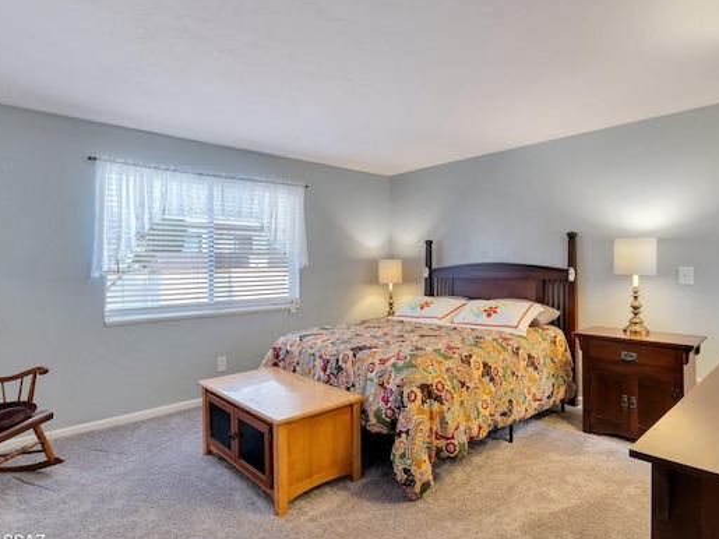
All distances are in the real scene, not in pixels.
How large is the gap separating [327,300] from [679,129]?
333 centimetres

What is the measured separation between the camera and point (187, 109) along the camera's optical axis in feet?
9.96

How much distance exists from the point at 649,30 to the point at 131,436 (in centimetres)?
389

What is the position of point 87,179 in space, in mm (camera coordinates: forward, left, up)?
(3264, 1986, 657)

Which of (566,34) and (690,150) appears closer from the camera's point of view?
(566,34)

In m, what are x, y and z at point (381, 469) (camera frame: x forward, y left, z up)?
(2.57, -0.13, -1.17)

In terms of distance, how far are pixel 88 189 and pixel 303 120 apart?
1.65 m

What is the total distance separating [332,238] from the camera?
4704 mm

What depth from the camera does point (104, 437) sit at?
312 centimetres

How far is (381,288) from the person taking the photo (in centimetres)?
519

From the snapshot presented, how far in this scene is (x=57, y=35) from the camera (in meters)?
2.08

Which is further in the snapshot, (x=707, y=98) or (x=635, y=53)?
(x=707, y=98)

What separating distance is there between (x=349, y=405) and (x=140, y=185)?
2406 millimetres

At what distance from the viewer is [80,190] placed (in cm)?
324

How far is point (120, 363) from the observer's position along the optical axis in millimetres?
3416

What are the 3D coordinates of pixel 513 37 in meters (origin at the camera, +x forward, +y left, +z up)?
(2.05, -0.72, 1.09)

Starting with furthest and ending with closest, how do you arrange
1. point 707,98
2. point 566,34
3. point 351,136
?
point 351,136 → point 707,98 → point 566,34

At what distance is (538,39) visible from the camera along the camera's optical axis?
2.07 meters

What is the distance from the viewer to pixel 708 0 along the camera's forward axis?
176 cm

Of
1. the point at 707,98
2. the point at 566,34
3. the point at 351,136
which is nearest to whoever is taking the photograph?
the point at 566,34

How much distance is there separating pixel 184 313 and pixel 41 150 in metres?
1.55

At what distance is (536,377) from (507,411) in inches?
17.2

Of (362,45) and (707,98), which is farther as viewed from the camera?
(707,98)
